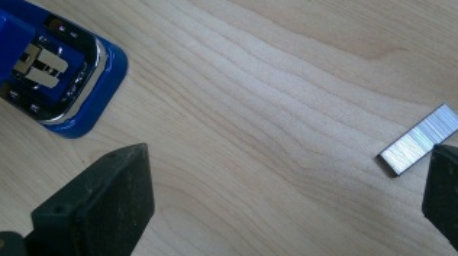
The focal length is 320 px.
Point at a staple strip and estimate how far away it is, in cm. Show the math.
Pixel: (421, 139)
Edge pixels: (388, 165), (454, 113)
Apparent size = sqrt((454 - 388)^2 + (165 - 113)^2) = 84 px
True size: about 3.6 cm
Depth = focal length * true size / apparent size = 320 * 3.6 / 84 = 13.7 cm
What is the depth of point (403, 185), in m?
0.14
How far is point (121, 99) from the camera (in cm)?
17.2
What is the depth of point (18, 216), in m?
0.17
